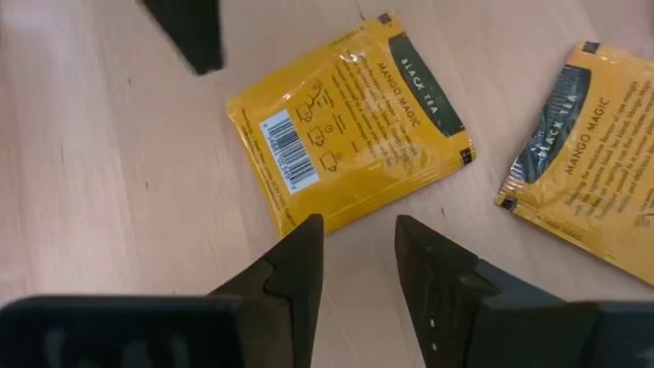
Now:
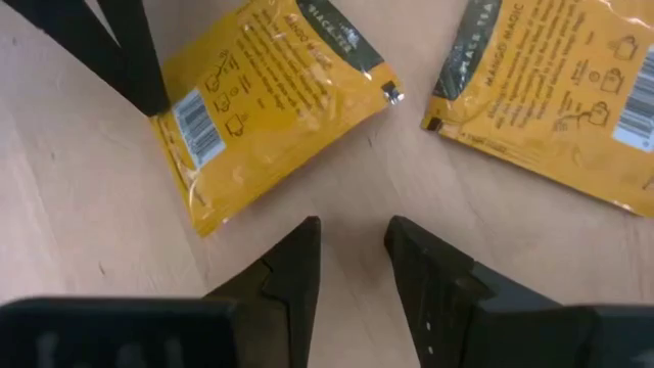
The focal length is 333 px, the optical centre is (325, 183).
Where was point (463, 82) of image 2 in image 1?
[542, 166]
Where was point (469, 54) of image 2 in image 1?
[550, 140]
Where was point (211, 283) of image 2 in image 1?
hidden
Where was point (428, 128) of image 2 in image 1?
[502, 205]
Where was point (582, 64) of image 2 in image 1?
out of view
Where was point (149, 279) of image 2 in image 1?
hidden
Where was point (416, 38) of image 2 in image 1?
[497, 118]
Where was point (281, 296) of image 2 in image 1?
on the gripper
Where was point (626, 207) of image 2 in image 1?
out of view
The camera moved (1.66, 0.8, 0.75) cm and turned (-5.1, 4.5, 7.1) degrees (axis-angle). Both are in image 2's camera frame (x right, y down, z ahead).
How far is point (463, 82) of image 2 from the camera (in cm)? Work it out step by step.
In image 1: (542, 166)
Lens distortion: small
With the camera's turn undone = (542, 166) rotated by (5.1, -4.5, -7.1) degrees = (503, 113)
Parallax in x = 503 - 463 = 40 px
Pixels from centre = 503 - 325 = 178 px
Depth = (focal length · move right - pixels from centre · move ahead) / parallax = (333 · 1.66 - 178 · 0.75) / 40 = (552.78 - 133.5) / 40 = 419.28 / 40 = 10.5 cm
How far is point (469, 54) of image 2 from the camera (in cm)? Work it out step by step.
In image 1: (550, 140)
Lens distortion: small
With the camera's turn undone = (550, 140) rotated by (5.1, -4.5, -7.1) degrees = (509, 87)
Parallax in x = 509 - 469 = 40 px
Pixels from centre = 509 - 325 = 184 px
Depth = (focal length · move right - pixels from centre · move ahead) / parallax = (333 · 1.66 - 184 · 0.75) / 40 = (552.78 - 138) / 40 = 414.78 / 40 = 10.4 cm
